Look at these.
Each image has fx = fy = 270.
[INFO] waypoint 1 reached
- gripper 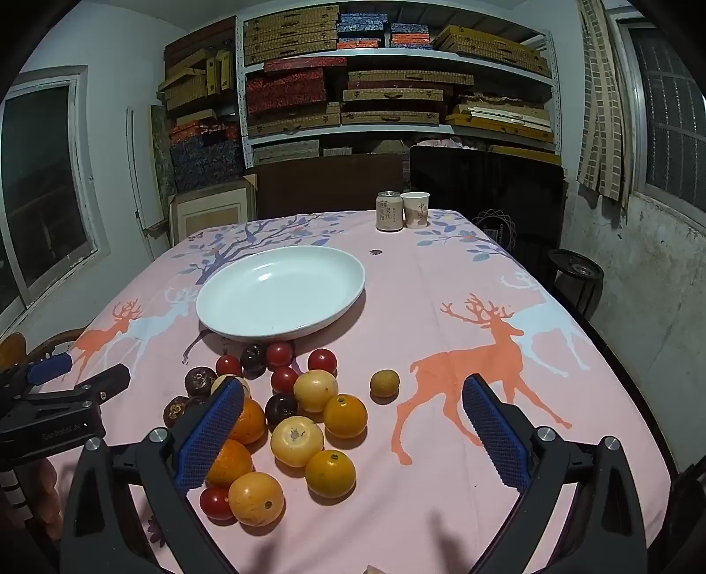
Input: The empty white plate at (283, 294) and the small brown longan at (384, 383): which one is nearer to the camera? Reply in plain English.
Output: The small brown longan, I think.
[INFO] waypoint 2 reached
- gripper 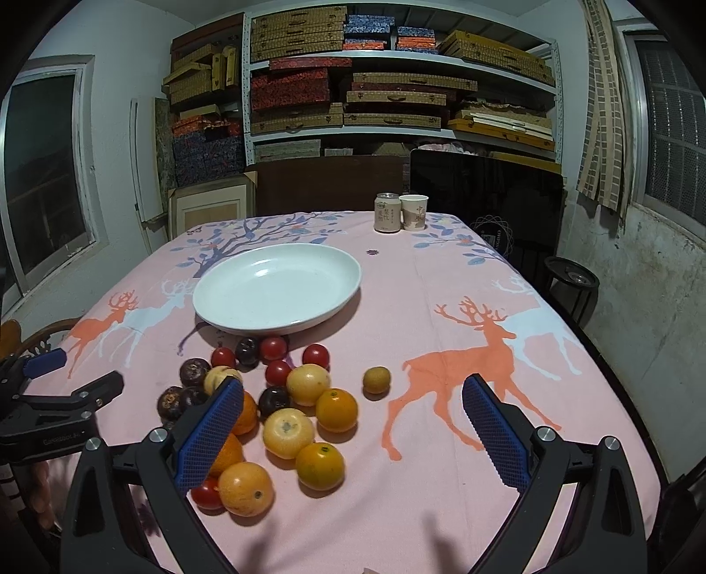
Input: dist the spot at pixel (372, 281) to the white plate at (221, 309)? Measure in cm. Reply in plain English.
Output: The distance is about 24.2 centimeters.
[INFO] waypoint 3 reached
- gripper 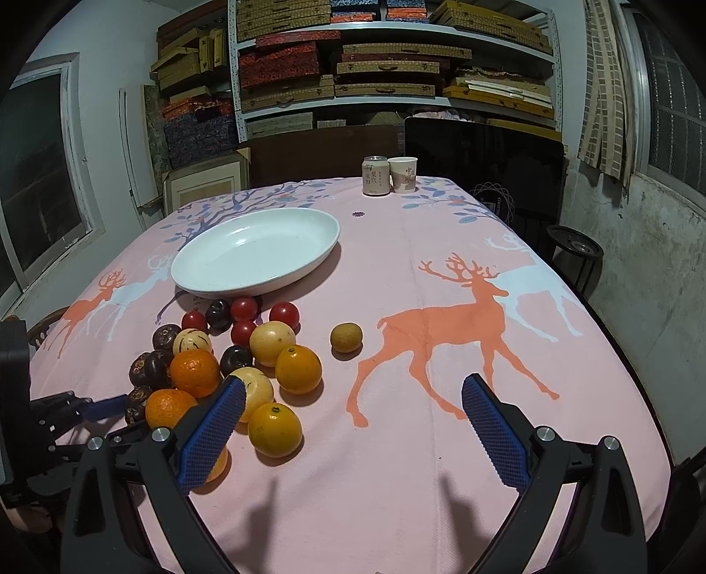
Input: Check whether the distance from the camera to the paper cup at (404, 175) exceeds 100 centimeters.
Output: No
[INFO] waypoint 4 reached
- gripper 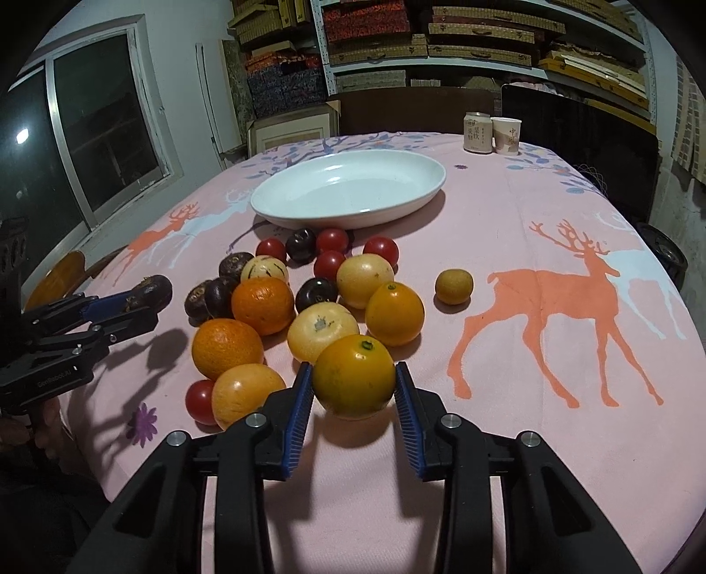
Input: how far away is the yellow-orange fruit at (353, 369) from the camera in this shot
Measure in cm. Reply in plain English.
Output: About 10.3 centimeters.
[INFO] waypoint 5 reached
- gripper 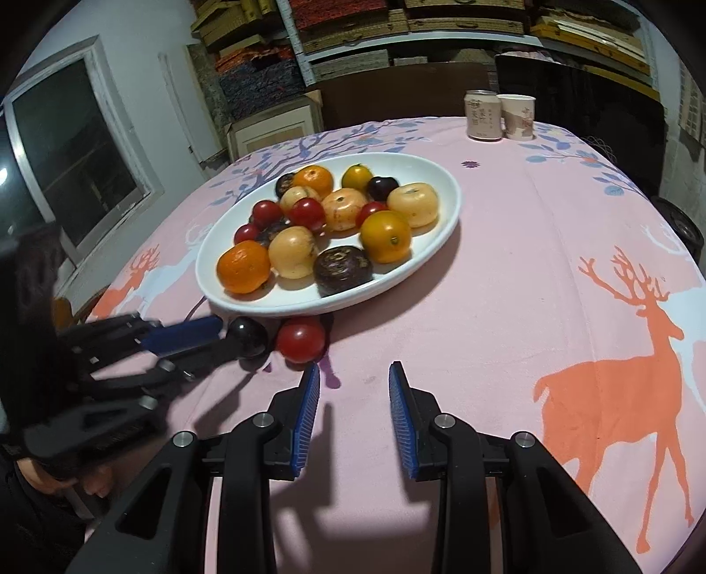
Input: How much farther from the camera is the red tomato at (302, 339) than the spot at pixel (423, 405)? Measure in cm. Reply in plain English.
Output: It's 6.9 centimeters farther away.
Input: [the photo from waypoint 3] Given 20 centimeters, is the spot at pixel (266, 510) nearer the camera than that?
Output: Yes
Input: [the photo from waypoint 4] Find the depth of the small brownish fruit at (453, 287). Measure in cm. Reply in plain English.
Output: Depth: 17.9 centimeters.
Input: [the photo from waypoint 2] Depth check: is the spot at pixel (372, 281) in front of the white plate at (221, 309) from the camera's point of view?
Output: No
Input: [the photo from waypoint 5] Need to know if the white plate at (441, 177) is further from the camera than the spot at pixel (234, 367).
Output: Yes
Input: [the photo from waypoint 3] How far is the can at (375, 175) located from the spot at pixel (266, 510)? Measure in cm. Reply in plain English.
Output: My estimate is 62.6 centimeters.
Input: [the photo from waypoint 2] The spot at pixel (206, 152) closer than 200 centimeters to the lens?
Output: Yes
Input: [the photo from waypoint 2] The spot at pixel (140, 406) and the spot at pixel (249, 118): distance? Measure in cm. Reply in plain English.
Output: It's about 159.1 centimeters.
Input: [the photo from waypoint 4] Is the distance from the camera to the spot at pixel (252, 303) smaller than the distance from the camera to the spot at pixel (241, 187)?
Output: Yes
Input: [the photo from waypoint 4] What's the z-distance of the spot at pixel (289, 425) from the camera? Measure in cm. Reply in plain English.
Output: Looks like 7.5 centimeters.
